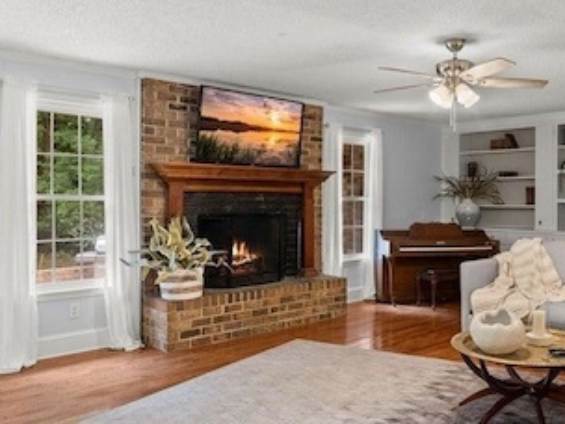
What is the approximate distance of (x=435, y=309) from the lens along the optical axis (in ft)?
21.7

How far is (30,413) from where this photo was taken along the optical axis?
371 centimetres

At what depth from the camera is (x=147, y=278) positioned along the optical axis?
5.52m

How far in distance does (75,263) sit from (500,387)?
3.56 m

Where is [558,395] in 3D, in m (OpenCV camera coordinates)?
(1.46, 0.97, 3.04)

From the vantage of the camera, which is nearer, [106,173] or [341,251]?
[106,173]

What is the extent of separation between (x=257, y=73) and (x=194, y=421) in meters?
3.02

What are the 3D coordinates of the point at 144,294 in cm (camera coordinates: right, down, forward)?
(-117, 71, 549)

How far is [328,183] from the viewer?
687cm

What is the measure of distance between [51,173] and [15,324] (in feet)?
3.85

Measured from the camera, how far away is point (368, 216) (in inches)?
292

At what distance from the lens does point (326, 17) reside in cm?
362

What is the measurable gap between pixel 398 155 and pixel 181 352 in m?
4.03

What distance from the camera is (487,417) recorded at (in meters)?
3.04

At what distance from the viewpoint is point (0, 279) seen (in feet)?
15.6

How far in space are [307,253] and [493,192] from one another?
3059mm

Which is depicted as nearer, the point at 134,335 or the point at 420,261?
the point at 134,335

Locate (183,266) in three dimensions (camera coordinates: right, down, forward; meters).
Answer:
(-0.81, 0.46, 5.29)

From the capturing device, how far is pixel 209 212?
5.77 metres

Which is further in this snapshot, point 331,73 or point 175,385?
point 331,73

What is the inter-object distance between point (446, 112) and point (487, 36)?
364cm

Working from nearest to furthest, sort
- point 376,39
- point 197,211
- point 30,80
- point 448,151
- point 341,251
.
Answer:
1. point 376,39
2. point 30,80
3. point 197,211
4. point 341,251
5. point 448,151

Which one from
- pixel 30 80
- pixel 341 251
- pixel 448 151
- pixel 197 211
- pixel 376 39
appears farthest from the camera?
pixel 448 151
